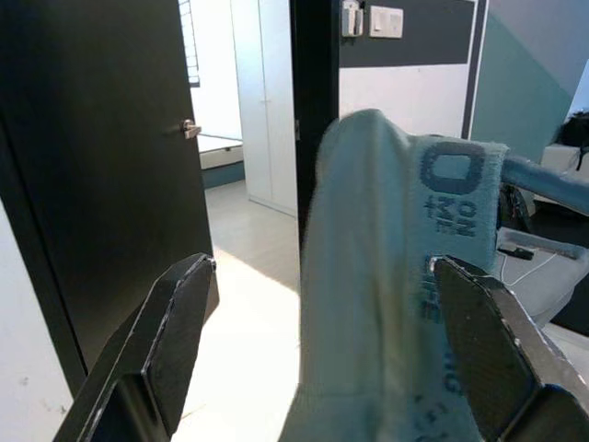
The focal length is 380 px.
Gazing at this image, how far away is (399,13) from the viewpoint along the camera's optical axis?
1.080m

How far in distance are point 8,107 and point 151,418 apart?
88.2cm

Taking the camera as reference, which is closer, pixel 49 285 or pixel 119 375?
pixel 119 375

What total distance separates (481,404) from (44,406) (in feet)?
3.171

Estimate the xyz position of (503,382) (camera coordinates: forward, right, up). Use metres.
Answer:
(0.073, 0.041, -0.032)

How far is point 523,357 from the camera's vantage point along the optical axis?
69 millimetres

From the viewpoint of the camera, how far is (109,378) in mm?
65

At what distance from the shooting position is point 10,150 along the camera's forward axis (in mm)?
711

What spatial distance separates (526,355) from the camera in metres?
0.069

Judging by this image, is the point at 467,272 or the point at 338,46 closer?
the point at 467,272

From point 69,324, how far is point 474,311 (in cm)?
95.3

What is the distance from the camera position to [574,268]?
1119 millimetres

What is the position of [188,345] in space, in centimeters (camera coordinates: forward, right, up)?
(8.7, -2.5, -2.9)

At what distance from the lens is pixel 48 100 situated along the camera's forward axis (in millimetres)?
781

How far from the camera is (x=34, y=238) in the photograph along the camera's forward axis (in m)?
0.757

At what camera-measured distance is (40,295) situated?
2.503 feet

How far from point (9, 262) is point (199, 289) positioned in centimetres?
79.5

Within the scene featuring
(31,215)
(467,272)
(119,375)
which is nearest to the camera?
(119,375)

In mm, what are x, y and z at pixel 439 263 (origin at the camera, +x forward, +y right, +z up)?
(108, 42, -12)

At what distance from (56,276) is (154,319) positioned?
885 mm

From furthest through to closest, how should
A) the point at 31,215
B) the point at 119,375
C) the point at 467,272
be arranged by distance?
the point at 31,215
the point at 467,272
the point at 119,375

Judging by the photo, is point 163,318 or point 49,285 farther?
point 49,285

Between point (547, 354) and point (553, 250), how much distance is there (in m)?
1.392
